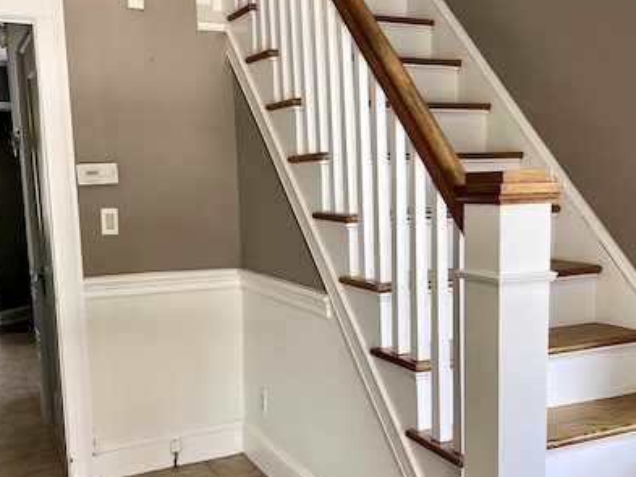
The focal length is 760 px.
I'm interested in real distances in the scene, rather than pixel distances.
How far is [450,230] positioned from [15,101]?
97.7 inches

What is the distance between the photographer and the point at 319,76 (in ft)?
8.24

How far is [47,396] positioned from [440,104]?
8.38ft

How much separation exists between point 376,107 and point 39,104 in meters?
1.69

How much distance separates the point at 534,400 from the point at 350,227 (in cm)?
91

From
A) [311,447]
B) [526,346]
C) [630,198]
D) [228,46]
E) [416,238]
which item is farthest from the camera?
[228,46]

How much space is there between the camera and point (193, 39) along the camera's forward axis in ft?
11.2

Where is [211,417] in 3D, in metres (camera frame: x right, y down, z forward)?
(-0.50, 0.85, 3.54)

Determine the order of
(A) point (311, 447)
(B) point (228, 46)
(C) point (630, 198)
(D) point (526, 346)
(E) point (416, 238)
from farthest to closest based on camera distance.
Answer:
(B) point (228, 46)
(A) point (311, 447)
(C) point (630, 198)
(E) point (416, 238)
(D) point (526, 346)

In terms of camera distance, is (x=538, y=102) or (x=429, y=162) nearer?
(x=429, y=162)

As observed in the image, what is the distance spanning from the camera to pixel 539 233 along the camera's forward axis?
5.39ft

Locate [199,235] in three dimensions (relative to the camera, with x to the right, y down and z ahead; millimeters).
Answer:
(-538, -12, 3479)

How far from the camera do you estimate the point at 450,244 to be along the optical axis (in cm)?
260

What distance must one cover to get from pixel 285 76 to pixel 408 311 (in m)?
1.12

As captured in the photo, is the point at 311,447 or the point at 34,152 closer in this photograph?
the point at 311,447

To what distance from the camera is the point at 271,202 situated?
3131 millimetres

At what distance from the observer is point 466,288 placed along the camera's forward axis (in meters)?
1.72

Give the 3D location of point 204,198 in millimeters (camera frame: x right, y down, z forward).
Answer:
(-514, -181, 3476)

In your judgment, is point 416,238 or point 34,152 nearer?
point 416,238

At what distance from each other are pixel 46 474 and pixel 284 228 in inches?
63.7

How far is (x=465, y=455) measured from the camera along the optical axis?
1.76 m

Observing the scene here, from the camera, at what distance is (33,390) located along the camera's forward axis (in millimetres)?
4902

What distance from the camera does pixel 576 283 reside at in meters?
2.49
